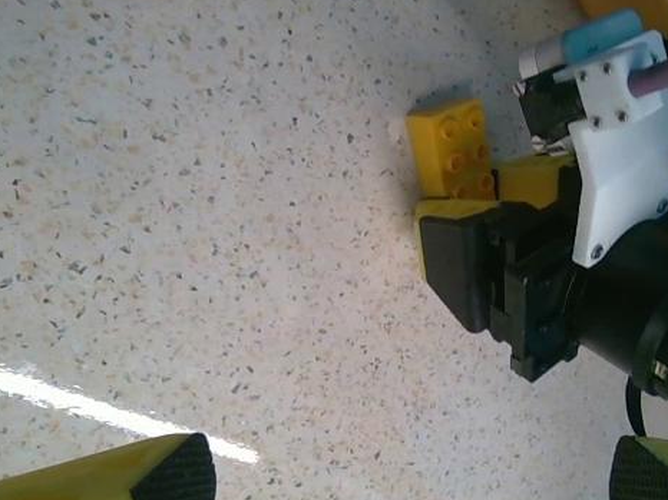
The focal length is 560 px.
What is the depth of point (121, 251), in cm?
21.0
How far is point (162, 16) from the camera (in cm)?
19.8
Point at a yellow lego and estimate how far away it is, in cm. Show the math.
Pixel: (450, 145)
Opposite edges: (416, 159), (488, 147)
Apparent span = sqrt((488 - 416)^2 + (159 - 147)^2) = 73 px
True span: about 3.6 cm
Distance from the camera = focal length * true span / apparent span = 560 * 3.6 / 73 = 27.6 cm
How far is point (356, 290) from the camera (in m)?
0.276
